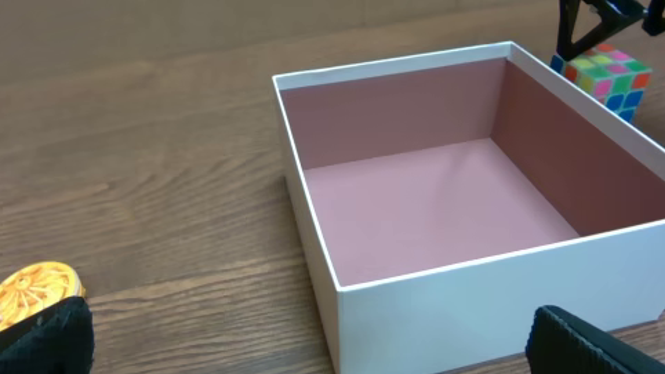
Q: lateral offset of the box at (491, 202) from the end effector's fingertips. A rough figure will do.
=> 13 cm to the right to line up with the box at (491, 202).
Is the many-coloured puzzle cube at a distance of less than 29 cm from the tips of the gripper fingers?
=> no
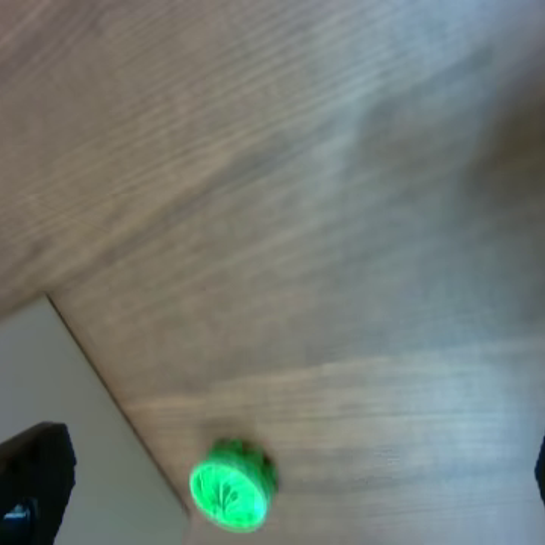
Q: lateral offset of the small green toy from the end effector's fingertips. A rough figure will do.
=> 4 cm to the left to line up with the small green toy.
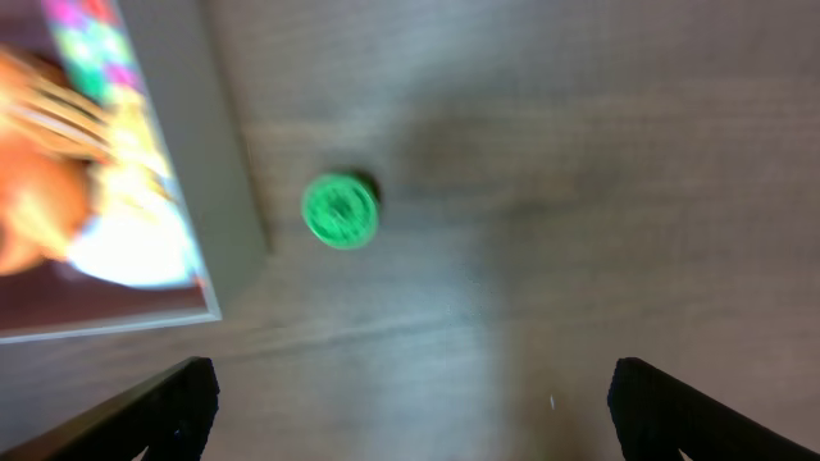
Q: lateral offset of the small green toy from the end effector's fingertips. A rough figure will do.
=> 5 cm to the left to line up with the small green toy.
